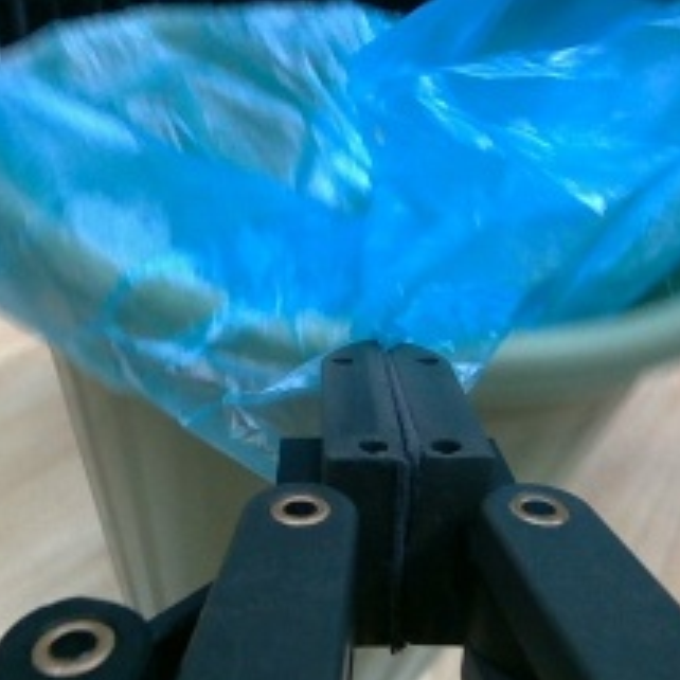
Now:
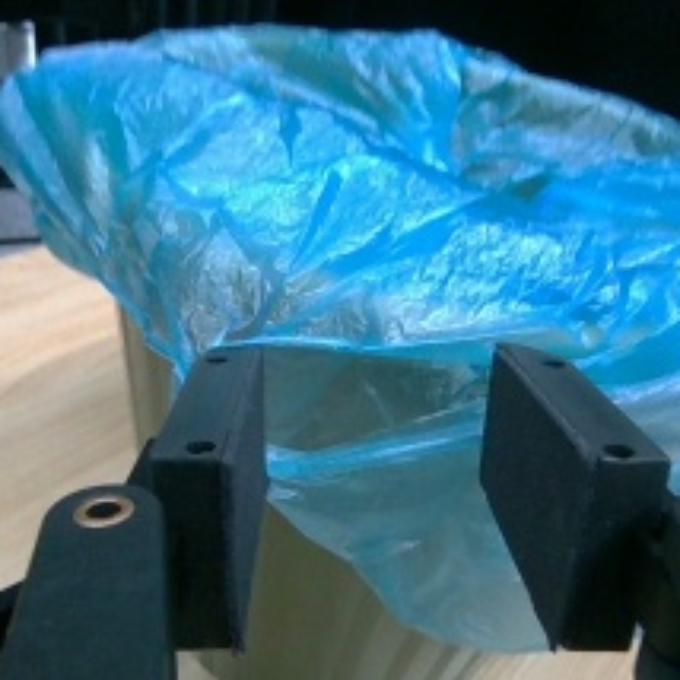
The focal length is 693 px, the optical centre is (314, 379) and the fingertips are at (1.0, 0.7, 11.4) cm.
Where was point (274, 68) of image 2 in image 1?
[187, 60]
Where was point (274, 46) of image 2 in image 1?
[184, 34]
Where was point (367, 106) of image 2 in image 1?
[290, 96]
